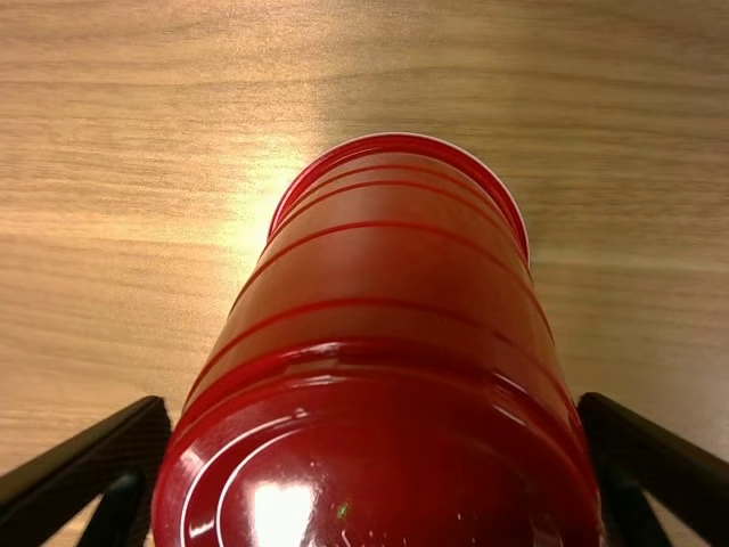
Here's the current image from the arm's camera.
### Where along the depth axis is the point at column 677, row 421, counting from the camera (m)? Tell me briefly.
0.178 meters or so.

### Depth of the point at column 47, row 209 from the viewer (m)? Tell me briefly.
Depth: 0.166 meters.

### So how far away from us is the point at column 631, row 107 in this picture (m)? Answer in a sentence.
The depth is 0.137 meters.

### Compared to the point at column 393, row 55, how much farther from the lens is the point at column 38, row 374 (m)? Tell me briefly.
Just about 0.059 meters.

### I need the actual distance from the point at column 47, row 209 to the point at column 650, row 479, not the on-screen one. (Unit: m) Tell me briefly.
About 0.199 meters, straight-line.

